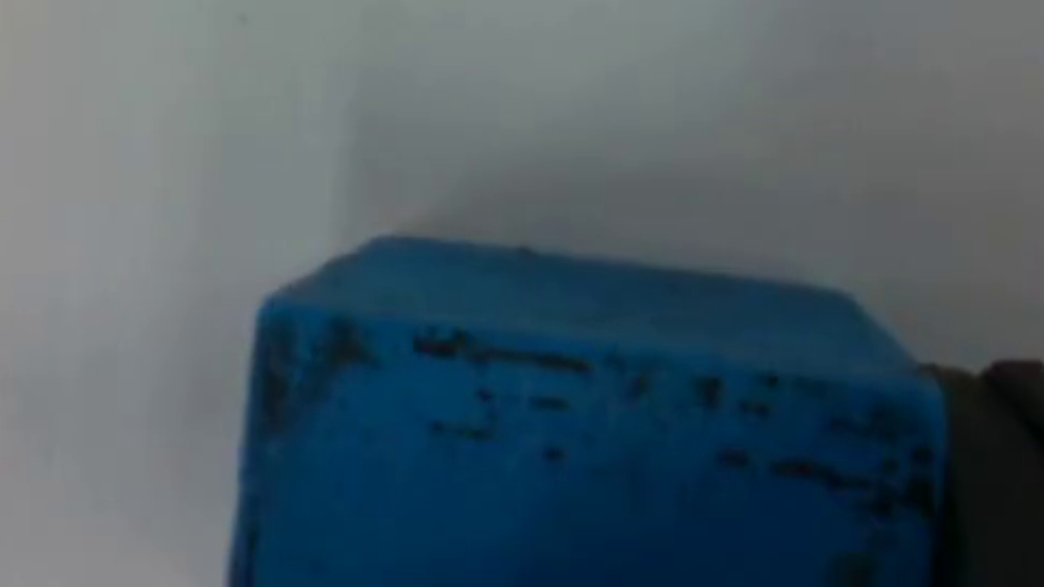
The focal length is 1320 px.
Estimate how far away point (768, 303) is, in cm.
12.3
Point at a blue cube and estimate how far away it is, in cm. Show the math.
Position in the image: (586, 425)
Endpoints: (246, 413), (945, 413)
Size in the image = 945 − 246 = 699 px
True size ≈ 5.0 cm
Depth = focal length × true size ÷ size in the image = 1320 × 5.0 ÷ 699 = 9.4 cm
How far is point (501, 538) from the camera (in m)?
0.095
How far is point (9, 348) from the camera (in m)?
0.154
